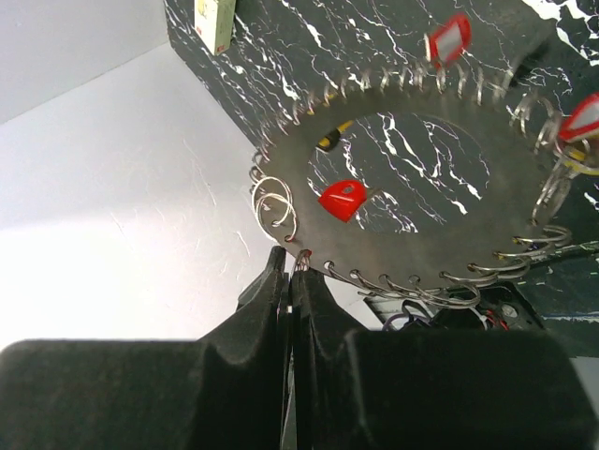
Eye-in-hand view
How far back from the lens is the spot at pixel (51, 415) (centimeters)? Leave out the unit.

2.9

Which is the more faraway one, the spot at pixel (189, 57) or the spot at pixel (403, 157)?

spot at pixel (189, 57)

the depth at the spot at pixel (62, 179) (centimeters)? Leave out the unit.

73.0

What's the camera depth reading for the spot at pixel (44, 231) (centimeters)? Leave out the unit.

70.3

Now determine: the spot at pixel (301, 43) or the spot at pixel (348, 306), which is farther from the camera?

spot at pixel (348, 306)

